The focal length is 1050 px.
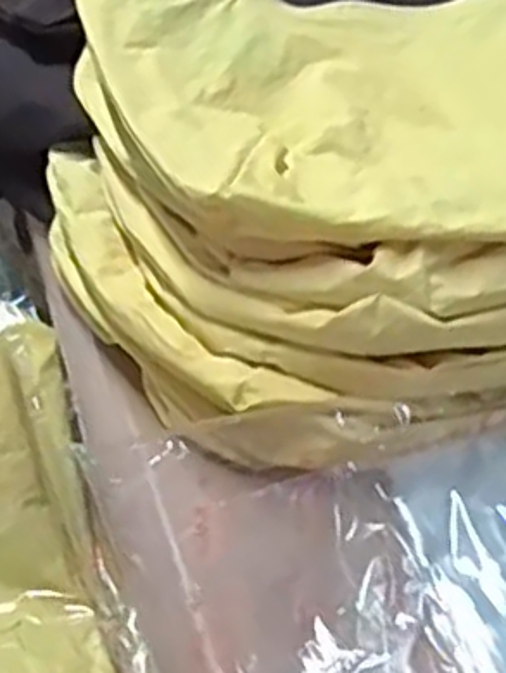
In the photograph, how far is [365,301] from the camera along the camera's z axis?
18.46 inches

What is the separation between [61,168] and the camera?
0.61 m

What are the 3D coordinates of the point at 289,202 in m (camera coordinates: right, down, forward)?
(0.016, -0.060, 0.466)

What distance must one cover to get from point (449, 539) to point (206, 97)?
10.40 inches

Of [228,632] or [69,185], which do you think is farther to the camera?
[69,185]

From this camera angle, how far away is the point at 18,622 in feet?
2.09

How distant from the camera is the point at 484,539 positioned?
482 mm

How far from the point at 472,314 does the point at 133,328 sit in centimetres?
16.9

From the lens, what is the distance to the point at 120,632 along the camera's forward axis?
2.237 ft

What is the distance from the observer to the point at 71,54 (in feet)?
2.10

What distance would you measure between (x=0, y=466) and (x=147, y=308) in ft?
0.57

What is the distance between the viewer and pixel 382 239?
0.47m

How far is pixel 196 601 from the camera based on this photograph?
455 millimetres

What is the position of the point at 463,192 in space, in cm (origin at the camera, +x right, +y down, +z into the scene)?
(9.8, -6.7, 48.5)

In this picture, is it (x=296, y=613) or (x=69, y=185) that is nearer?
(x=296, y=613)

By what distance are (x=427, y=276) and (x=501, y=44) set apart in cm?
23.1

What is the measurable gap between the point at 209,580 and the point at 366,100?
281 millimetres

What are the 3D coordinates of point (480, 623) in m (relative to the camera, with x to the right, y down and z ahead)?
(0.099, 0.124, 0.457)

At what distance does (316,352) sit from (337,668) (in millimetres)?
139

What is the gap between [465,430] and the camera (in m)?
0.52
